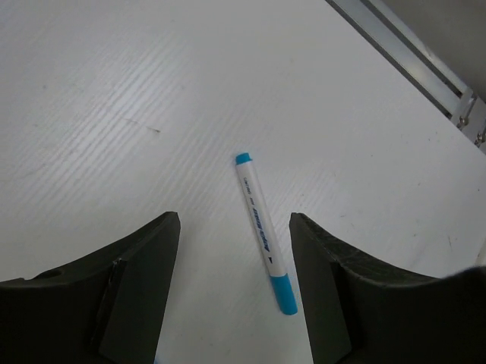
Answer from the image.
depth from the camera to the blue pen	21 cm
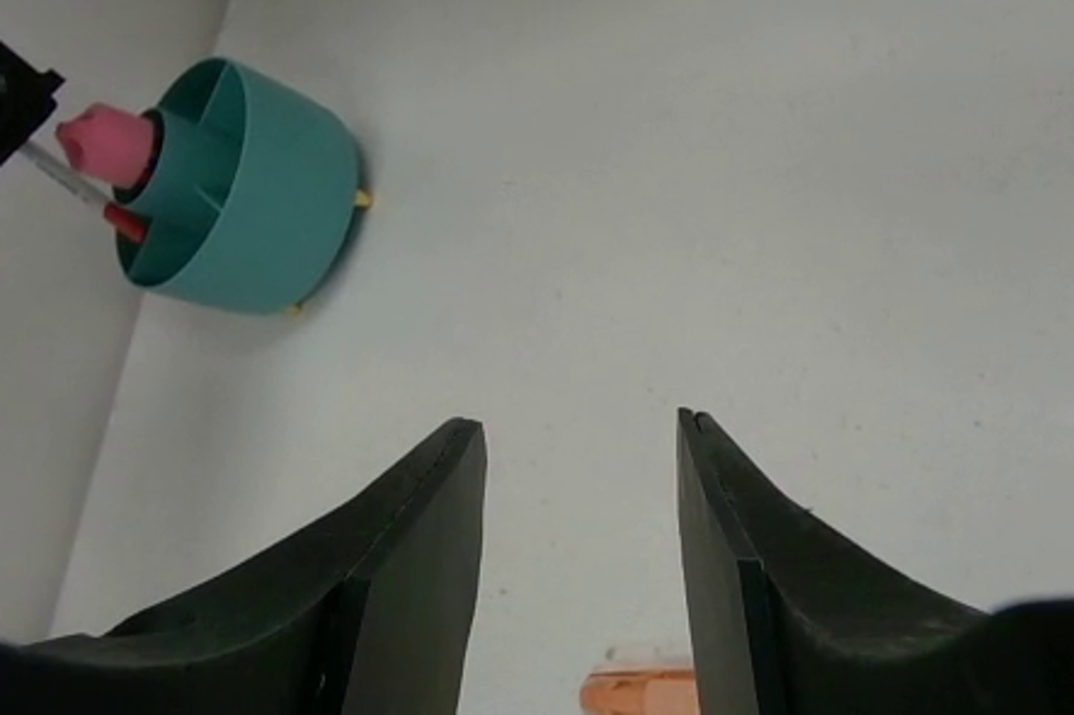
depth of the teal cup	54 cm
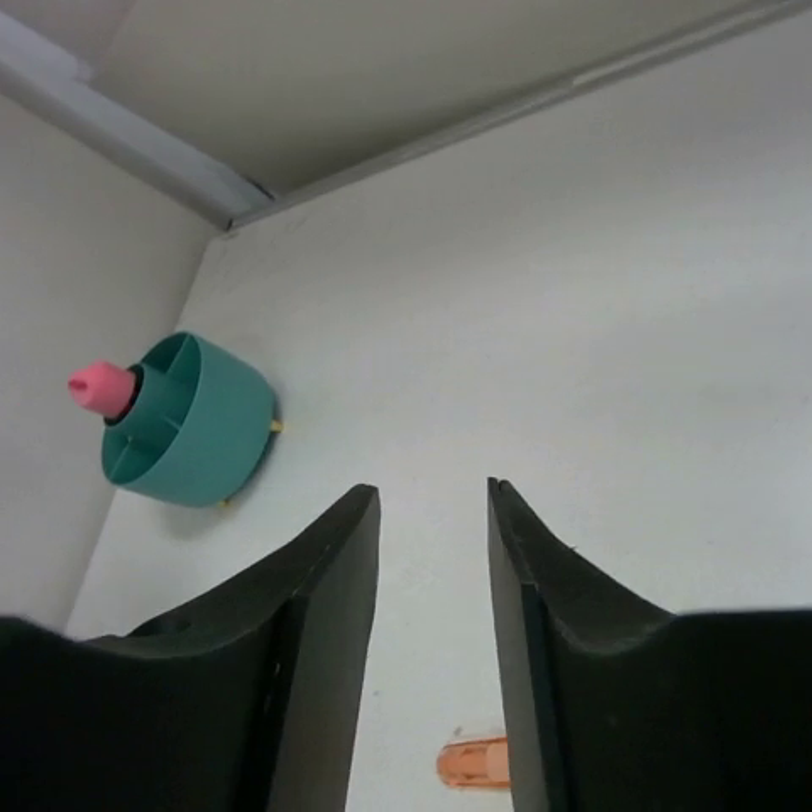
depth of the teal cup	53 cm
